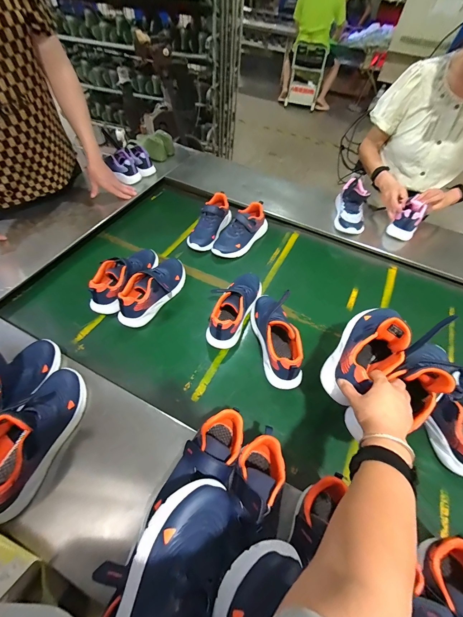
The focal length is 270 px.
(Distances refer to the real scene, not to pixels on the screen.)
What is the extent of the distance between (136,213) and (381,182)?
3.032ft

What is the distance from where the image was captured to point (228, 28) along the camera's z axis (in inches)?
54.34

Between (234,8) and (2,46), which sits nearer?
(2,46)

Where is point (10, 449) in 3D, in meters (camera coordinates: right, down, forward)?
(-0.388, 0.248, 0.465)

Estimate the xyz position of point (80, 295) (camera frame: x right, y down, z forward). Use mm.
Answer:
(-460, -41, 805)

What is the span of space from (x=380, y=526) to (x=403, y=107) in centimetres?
119.0

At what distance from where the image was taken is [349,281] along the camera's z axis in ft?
2.884

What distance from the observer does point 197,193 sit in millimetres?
1082

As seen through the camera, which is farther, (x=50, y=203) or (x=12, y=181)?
(x=50, y=203)

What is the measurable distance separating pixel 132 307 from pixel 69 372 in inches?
7.64

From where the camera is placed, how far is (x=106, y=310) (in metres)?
0.723

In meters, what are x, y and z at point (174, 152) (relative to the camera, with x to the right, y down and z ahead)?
(-0.255, -0.695, 1.182)

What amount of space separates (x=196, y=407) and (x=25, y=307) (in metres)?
0.561

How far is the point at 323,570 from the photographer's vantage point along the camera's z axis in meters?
0.227

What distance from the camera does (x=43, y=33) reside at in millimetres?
672

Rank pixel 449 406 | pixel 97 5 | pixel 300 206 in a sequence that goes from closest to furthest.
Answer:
1. pixel 449 406
2. pixel 300 206
3. pixel 97 5

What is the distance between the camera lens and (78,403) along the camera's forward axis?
521mm

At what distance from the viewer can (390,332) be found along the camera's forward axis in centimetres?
49.5

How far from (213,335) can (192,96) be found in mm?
1267

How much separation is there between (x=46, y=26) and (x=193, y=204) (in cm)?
57.5

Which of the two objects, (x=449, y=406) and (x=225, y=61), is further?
(x=225, y=61)

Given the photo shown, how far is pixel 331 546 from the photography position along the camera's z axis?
244 millimetres

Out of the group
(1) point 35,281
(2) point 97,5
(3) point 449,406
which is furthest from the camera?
(2) point 97,5
